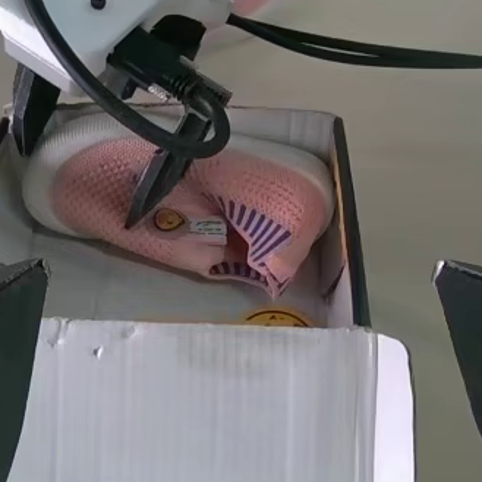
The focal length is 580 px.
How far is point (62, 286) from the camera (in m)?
0.303
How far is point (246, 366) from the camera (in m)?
0.208
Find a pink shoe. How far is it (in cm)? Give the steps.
Pixel: (246, 214)
Endpoints: (36, 153), (323, 232)
Apparent size = √((323 - 36)² + (232 - 153)²) = 298 px
Physical size ≈ 14.7 cm
Distance = focal length · physical size / apparent size = 580 · 14.7 / 298 = 28.6 cm
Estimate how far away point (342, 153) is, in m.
0.264
